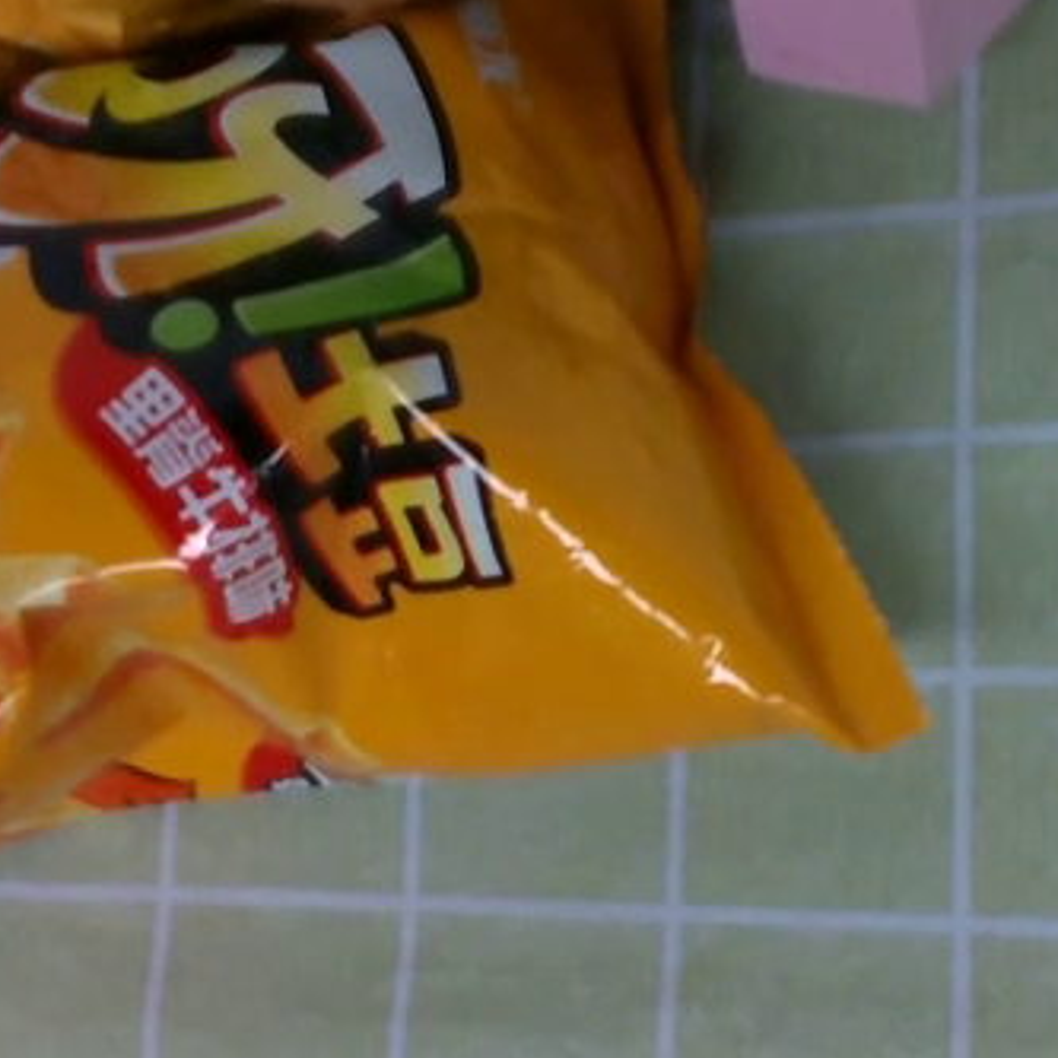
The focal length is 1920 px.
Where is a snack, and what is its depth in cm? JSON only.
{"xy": [208, 420], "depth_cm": 26.8}
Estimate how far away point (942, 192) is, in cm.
32.9
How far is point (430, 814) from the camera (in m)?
0.337
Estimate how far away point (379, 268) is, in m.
0.277
